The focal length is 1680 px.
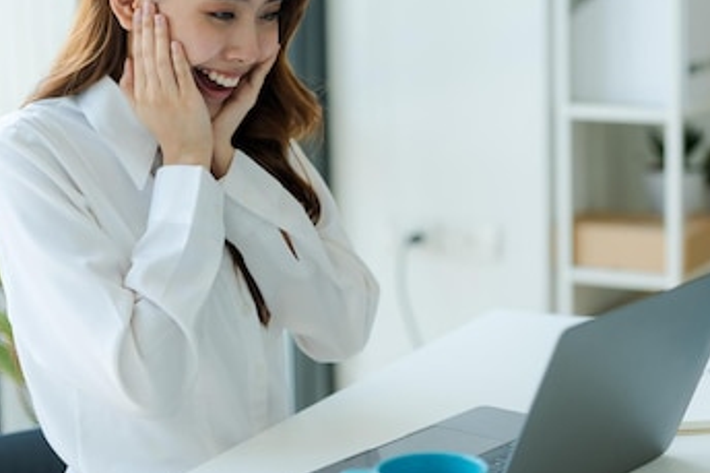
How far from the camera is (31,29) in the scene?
9.13 ft

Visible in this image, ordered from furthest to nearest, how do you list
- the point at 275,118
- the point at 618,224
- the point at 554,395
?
the point at 618,224 > the point at 275,118 > the point at 554,395

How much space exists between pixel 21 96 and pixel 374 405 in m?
1.22

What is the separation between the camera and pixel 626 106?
3280mm

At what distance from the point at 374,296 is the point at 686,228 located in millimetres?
1416

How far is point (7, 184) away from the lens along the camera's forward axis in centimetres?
175

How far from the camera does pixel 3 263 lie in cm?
178

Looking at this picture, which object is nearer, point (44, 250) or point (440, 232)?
point (44, 250)

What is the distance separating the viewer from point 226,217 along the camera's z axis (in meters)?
1.90

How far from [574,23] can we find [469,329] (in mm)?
1409

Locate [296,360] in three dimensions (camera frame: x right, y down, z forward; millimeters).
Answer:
(-122, 258, 3510)

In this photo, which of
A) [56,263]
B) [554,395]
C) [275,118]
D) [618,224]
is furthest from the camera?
[618,224]

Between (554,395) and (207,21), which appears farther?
(207,21)

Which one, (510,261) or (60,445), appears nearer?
(60,445)

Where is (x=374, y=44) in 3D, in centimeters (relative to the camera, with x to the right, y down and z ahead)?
(4, -40, 351)

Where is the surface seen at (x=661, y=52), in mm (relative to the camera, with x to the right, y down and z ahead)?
(591, -355, 3207)

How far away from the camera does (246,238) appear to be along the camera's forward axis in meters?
1.91

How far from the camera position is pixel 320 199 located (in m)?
2.07

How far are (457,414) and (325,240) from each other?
1.32ft

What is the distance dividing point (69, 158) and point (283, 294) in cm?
31

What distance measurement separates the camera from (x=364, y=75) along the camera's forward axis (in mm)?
3521

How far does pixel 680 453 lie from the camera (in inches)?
62.5

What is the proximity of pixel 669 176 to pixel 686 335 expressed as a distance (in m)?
1.76
